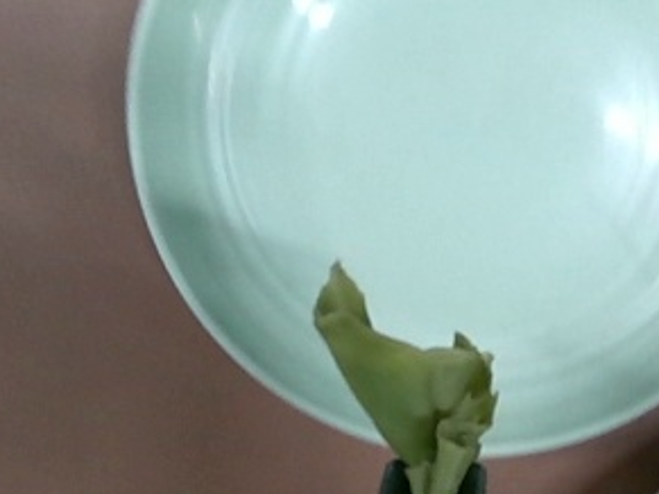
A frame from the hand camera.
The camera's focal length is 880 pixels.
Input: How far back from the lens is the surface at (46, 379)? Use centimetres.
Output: It's about 30.3 centimeters away.
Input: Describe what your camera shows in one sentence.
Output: A gripper at the bottom edge holds a crumpled green object that looks like a piece of vegetable or leaf, over the edge of a shiny pale mint green plate on a brownish surface.
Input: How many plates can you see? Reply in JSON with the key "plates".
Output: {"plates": 1}
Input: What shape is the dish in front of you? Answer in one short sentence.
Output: The dish is round.
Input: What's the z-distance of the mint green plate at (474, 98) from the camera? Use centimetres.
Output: 26.3 centimeters from the camera.
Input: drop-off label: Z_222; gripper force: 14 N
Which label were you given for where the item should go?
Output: Z_222
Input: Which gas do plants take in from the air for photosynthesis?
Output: Carbon dioxide
